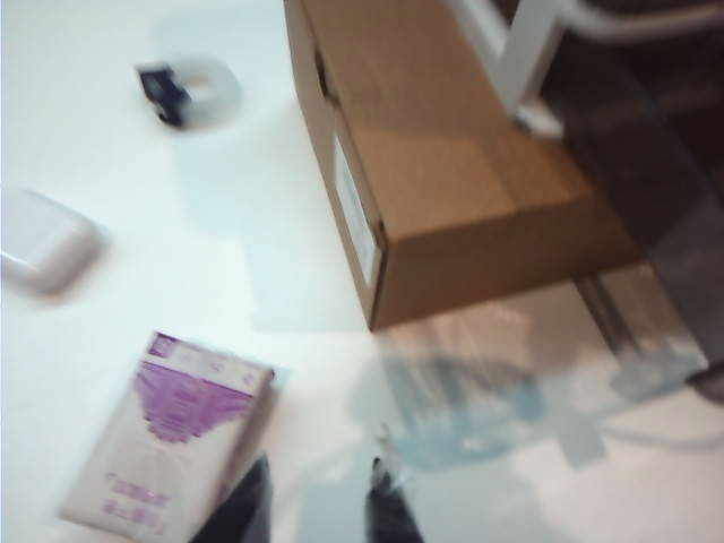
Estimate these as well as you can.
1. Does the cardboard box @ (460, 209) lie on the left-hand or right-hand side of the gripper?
right
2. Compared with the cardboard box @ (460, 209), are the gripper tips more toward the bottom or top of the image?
bottom
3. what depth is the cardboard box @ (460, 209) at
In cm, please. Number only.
18.2
